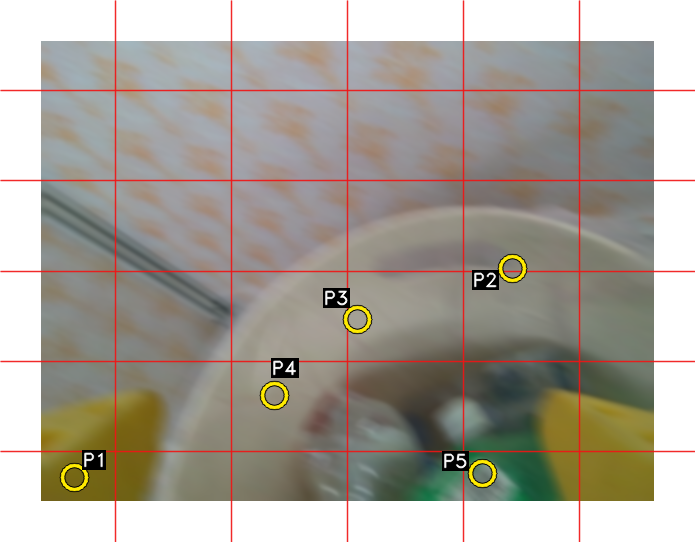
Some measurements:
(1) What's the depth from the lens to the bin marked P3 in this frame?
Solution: 0.277 meters.
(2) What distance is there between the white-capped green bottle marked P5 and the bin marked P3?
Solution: 0.134 meters.
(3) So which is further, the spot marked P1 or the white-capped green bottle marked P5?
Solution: The white-capped green bottle marked P5.
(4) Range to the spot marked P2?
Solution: 0.214 meters.
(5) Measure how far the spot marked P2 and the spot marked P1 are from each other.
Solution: 0.209 meters.
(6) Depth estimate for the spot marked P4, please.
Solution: 0.259 meters.
